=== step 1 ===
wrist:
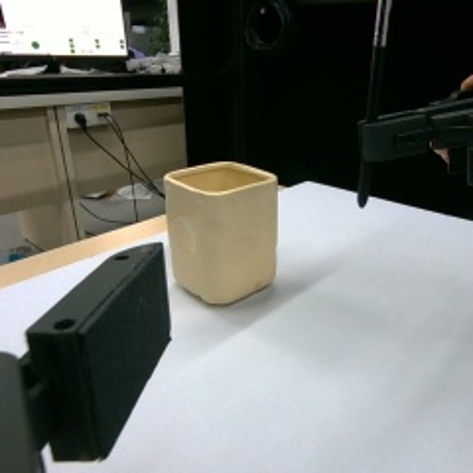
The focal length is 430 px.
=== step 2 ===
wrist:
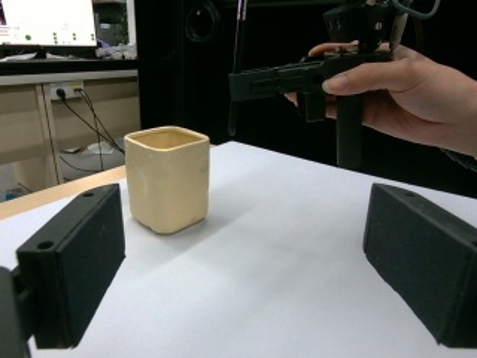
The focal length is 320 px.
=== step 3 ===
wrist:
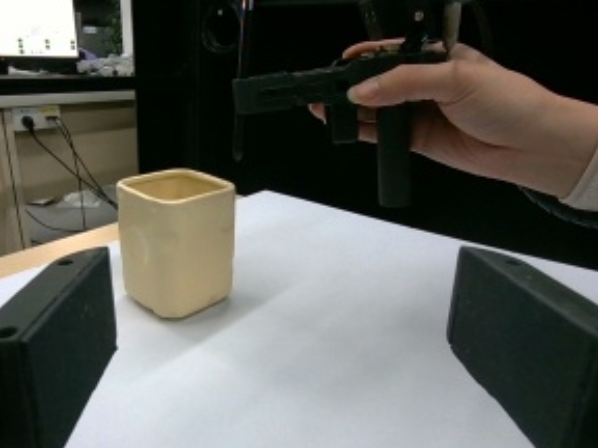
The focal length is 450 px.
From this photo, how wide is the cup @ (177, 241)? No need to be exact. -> 95 mm
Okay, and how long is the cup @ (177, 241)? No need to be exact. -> 139 mm
